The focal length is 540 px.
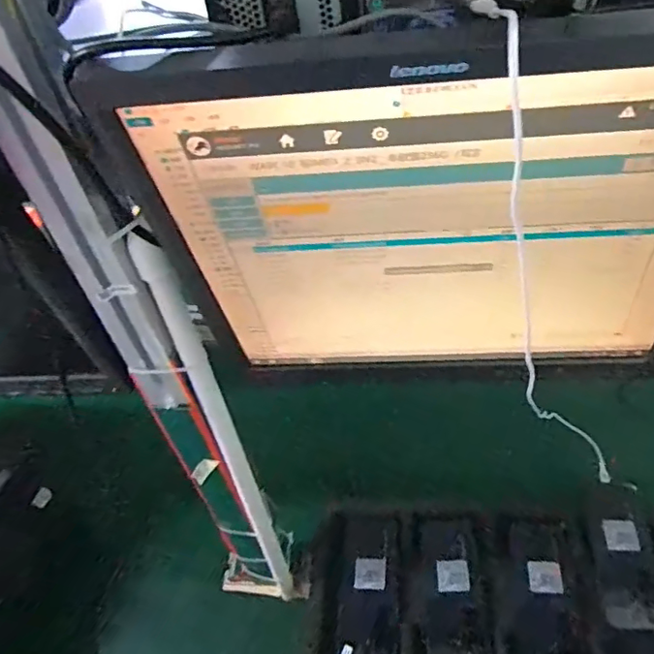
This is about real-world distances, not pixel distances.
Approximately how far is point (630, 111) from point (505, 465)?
26.32 inches

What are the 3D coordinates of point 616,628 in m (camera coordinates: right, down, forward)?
(0.358, 0.356, 0.707)

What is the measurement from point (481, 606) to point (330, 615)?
0.640 ft

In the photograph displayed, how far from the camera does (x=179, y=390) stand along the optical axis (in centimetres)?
52.5

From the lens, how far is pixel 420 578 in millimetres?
788

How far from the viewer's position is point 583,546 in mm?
768

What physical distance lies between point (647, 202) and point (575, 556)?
23.95 inches

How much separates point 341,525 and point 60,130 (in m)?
0.68

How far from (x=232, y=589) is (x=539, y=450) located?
1.584 feet

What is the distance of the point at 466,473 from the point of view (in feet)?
2.76

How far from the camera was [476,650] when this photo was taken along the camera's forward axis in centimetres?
72.8

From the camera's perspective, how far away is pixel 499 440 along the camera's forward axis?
2.789ft

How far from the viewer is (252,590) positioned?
0.85 metres

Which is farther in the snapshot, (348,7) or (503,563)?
(503,563)

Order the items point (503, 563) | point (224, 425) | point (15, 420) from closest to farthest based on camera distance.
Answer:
point (224, 425), point (503, 563), point (15, 420)

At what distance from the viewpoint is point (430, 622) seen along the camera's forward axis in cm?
75.3

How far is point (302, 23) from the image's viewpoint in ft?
1.09

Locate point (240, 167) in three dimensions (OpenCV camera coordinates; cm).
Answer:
(-5.0, -9.6, 31.1)

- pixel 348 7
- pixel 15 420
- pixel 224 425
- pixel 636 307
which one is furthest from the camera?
pixel 15 420

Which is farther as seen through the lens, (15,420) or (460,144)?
(15,420)

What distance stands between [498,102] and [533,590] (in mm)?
693

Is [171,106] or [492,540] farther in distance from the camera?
[492,540]

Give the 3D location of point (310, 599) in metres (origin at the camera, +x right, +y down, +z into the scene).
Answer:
(-0.015, 0.352, 0.813)
